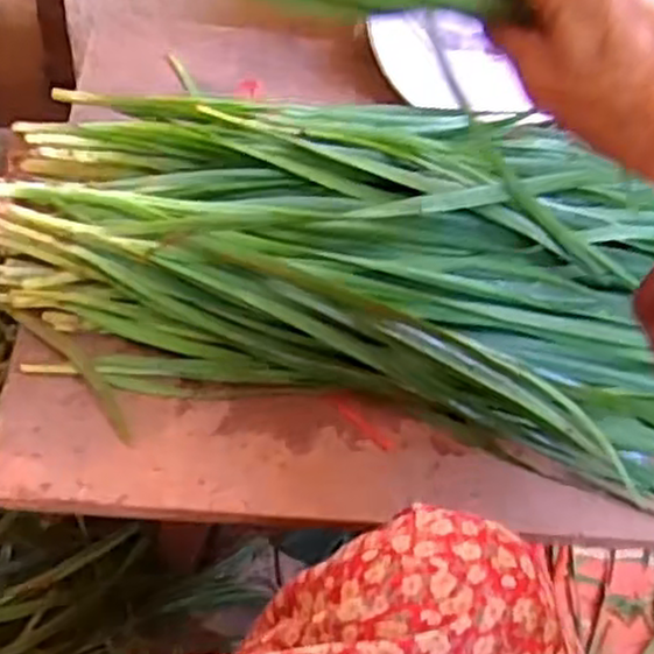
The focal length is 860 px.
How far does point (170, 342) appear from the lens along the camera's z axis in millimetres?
482

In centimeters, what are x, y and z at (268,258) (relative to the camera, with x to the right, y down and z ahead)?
(-3.1, -3.5, 45.2)

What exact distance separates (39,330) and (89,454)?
0.277 ft

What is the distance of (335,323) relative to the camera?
461 millimetres

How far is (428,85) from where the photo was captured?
65.4 centimetres

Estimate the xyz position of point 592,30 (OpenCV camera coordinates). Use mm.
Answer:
(82, -90, 285)

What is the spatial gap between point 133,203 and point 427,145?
0.569 ft

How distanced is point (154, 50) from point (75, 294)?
282 millimetres

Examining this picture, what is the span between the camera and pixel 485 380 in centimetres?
46.0

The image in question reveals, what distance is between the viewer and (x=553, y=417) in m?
0.455

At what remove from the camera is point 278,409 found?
0.483 m

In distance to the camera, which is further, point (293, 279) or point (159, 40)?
point (159, 40)

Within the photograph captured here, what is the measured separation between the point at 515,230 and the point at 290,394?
0.157 meters

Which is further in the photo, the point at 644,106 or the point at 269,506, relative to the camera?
the point at 269,506

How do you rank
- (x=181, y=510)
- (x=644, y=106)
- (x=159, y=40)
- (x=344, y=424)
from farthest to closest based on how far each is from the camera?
(x=159, y=40)
(x=344, y=424)
(x=181, y=510)
(x=644, y=106)

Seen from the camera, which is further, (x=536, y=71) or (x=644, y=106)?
(x=536, y=71)

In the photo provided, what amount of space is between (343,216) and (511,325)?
0.411ft

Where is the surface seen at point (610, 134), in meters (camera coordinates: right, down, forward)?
(0.091, -0.061, 0.295)

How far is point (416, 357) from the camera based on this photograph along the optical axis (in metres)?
0.462

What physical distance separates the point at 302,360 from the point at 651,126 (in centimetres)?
23.5

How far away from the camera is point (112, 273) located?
452 mm

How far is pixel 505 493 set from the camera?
0.472 meters

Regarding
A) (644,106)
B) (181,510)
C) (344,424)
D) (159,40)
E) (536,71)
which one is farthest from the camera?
(159,40)
